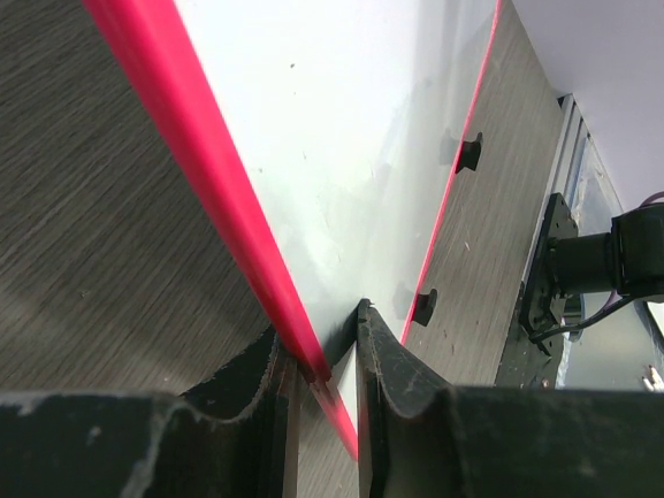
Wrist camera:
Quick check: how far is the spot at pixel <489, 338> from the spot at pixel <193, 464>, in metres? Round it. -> 0.39 metres.
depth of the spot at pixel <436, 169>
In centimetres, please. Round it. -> 28 centimetres.
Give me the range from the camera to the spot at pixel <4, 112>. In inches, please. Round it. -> 7 inches.
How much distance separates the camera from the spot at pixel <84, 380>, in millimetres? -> 178 millimetres.
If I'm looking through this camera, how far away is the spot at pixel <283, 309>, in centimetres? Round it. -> 10 centimetres.
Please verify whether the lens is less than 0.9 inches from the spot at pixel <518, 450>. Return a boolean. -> False
